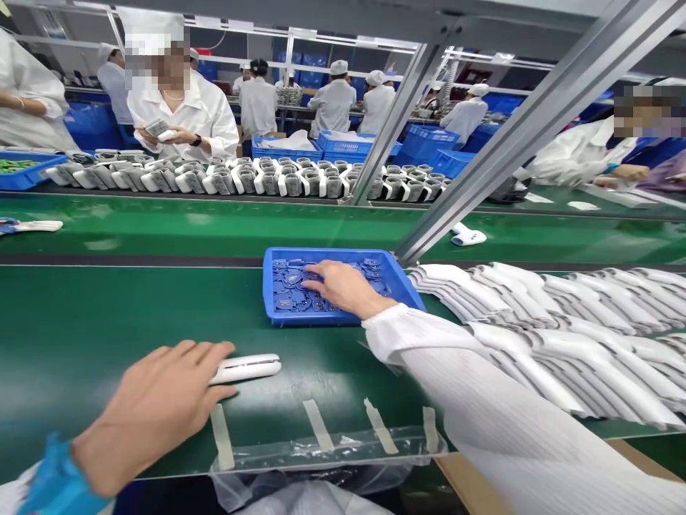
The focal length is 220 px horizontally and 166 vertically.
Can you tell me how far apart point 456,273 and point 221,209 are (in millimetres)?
700

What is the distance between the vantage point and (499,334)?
16.05 inches

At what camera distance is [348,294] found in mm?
311

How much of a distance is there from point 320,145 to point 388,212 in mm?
1386

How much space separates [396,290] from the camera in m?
0.452

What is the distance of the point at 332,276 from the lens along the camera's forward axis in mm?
333

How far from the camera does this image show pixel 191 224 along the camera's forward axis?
3.868ft

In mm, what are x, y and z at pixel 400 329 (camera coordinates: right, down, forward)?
(56, 99, 256)

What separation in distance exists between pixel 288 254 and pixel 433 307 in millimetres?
329

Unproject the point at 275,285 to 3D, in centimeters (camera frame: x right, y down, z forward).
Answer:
(-12.4, 7.0, 39.9)

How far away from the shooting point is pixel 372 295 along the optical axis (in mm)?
313

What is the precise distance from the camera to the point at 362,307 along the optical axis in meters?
0.296

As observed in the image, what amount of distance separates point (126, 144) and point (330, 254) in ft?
12.776

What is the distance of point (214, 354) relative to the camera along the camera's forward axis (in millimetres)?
212

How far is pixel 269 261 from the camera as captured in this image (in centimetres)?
37.5

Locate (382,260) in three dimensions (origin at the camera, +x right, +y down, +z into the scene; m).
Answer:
(0.073, 0.007, 0.485)
